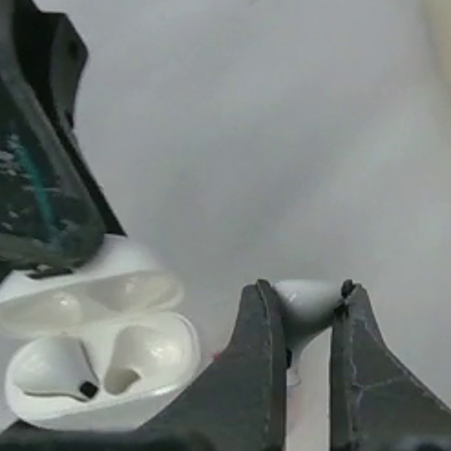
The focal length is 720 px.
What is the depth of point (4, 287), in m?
0.163
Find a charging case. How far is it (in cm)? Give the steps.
Pixel: (114, 304)
Opposite edges: (7, 366), (179, 314)
Span in the image = sqrt((179 - 7)^2 + (366 - 314)^2) = 180 px
Physical span ≈ 4.1 cm
Distance = focal length * physical span / span in the image = 720 * 4.1 / 180 = 16.4 cm
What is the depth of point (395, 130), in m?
0.411
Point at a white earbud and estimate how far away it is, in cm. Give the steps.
Pixel: (53, 367)
Opposite edges: (13, 361), (93, 371)
Span in the image = sqrt((93 - 13)^2 + (371 - 361)^2) = 81 px
Physical span ≈ 1.9 cm
Distance = focal length * physical span / span in the image = 720 * 1.9 / 81 = 16.9 cm
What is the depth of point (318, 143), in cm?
41.4
